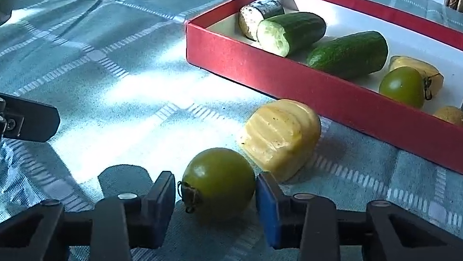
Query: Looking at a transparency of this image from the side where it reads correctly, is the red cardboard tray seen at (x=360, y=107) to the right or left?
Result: right
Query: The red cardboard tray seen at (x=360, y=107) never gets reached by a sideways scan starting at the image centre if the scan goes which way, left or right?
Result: left
